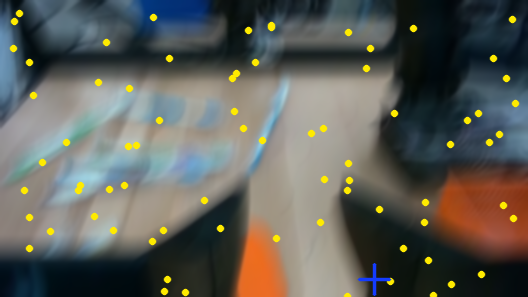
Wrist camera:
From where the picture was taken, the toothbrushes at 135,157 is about 35.3 centimeters away.
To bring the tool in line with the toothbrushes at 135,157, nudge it left.
